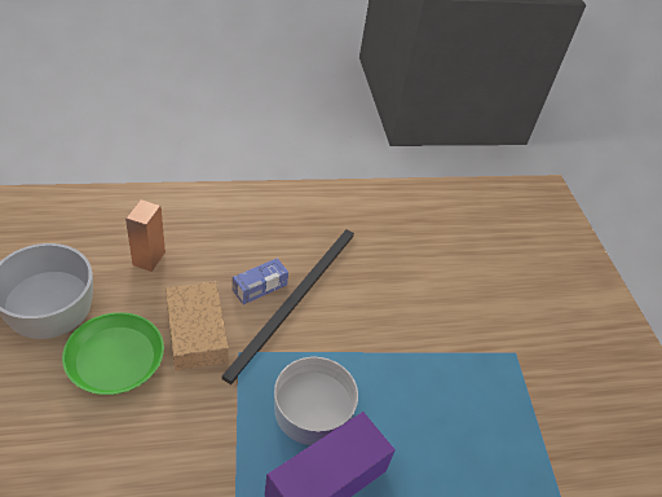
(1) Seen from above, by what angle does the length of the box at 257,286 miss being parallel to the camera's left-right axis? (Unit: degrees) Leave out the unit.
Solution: 35
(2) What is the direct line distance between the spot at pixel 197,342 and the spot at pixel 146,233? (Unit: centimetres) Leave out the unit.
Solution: 12.3
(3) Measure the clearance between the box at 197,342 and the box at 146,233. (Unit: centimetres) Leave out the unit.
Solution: 4.4
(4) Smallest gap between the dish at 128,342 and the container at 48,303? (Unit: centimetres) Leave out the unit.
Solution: 0.8
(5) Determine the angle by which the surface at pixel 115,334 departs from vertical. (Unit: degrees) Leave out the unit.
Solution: 89
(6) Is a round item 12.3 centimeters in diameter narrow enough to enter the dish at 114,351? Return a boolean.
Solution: false
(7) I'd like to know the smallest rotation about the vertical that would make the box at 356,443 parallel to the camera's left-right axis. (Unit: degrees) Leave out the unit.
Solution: 37
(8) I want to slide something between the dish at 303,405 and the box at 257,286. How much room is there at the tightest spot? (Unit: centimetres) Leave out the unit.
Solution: 10.0
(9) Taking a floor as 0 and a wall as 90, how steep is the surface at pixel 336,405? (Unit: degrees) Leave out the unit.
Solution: 0
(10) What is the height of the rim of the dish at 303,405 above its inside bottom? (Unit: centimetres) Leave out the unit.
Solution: 2.2
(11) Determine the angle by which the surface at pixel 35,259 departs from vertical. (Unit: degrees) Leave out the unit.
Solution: 8
